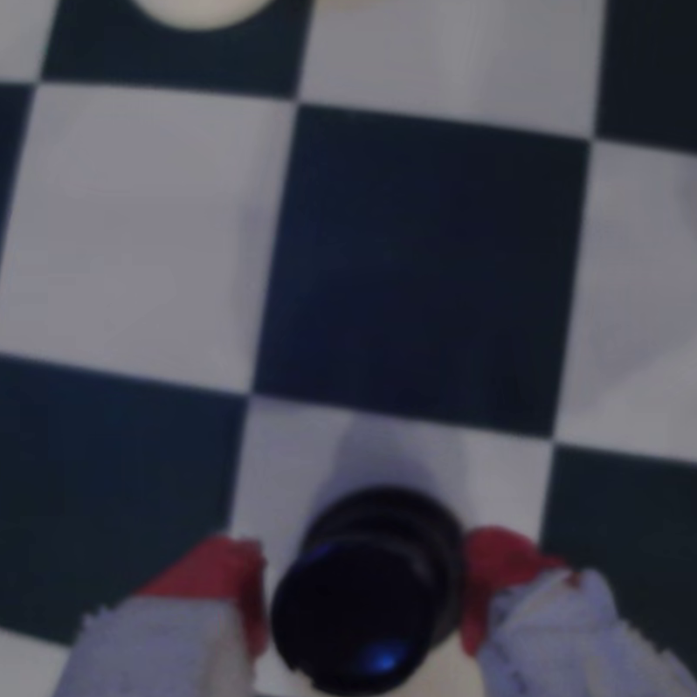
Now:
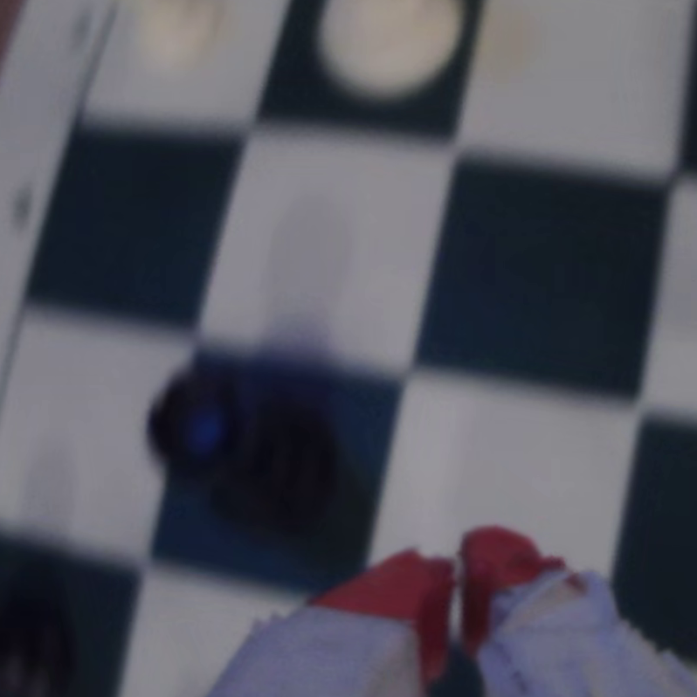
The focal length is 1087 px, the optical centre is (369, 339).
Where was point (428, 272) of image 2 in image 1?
[268, 258]
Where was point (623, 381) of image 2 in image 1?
[531, 401]
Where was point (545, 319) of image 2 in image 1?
[425, 323]
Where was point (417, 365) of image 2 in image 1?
[260, 378]
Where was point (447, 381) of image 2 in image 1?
[301, 397]
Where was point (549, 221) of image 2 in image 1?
[430, 187]
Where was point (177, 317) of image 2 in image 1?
out of view
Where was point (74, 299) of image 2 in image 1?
out of view
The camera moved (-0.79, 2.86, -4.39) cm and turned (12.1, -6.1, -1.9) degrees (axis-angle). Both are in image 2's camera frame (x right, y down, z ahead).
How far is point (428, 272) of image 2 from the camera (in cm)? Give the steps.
Same point in image 1: (268, 258)
Lens distortion: small
Without the rotation = (268, 258) rotated by (-12.1, 6.1, 1.9) degrees = (383, 487)
Disparity in y = 487 - 272 = 215 px
Pixels from centre = 487 - 339 = 148 px
Depth = (focal length × move down - pixels from centre × move ahead) / disparity = (1087 × 2.86 - 148 × (-4.39)) / 215 = (3108.82 - (-649.72)) / 215 = 3758.54 / 215 = 17.5 cm
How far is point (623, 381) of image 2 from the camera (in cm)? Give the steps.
Same point in image 1: (531, 401)
Lens distortion: small
Without the rotation = (531, 401) rotated by (-12.1, 6.1, 1.9) degrees = (654, 650)
Disparity in y = 650 - 381 = 269 px
Pixels from centre = 650 - 339 = 311 px
Depth = (focal length × move down - pixels from centre × move ahead) / disparity = (1087 × 2.86 - 311 × (-4.39)) / 269 = (3108.82 - (-1365.29)) / 269 = 4474.11 / 269 = 16.6 cm
